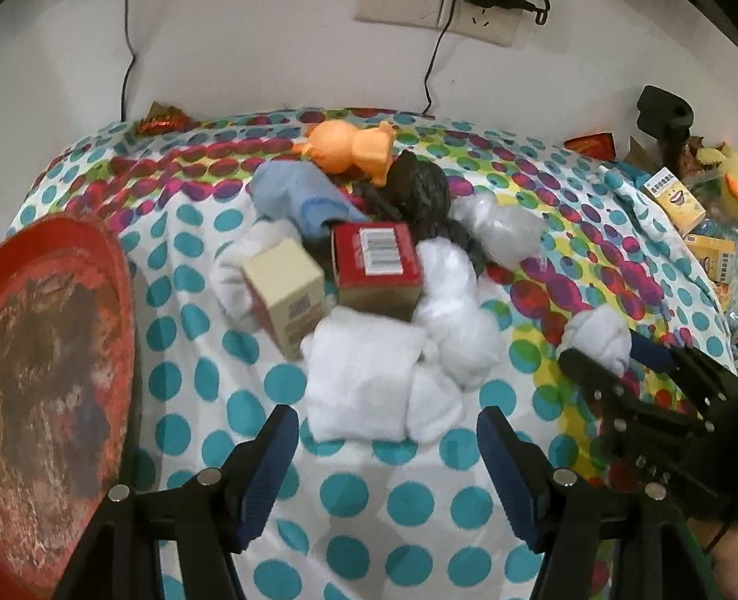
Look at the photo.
Tell me whether the spot at pixel x=609, y=270 is closer to the camera than the spot at pixel x=356, y=597. True or false?
False
does the spot at pixel x=271, y=447 sit closer to the lens than the spot at pixel x=409, y=137 does
True or false?
True
Estimate the real-world distance between the spot at pixel x=532, y=88 and the spot at pixel x=409, y=137.
17.6 cm
What's the distance from my viewpoint to the spot at pixel x=311, y=531?
12.7 cm
Does the spot at pixel x=532, y=88 or the spot at pixel x=390, y=467 sit farther from the camera?
The spot at pixel x=532, y=88
